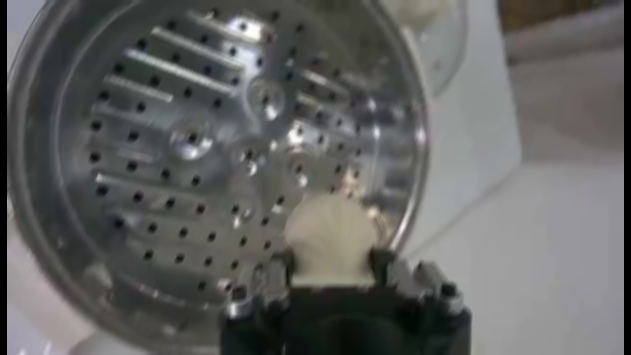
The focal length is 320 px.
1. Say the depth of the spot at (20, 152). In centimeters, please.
roughly 18.1 cm
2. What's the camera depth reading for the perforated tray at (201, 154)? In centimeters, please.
roughly 26.4 cm
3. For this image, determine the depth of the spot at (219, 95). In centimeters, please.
roughly 26.5 cm
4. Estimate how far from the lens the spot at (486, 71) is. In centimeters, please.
roughly 63.2 cm
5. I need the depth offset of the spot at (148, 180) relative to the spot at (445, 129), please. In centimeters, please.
roughly -35.2 cm
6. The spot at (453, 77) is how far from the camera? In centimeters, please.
roughly 59.1 cm
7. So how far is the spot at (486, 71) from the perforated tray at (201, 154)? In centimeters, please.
roughly 60.8 cm
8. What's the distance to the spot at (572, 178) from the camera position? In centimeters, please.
roughly 60.4 cm
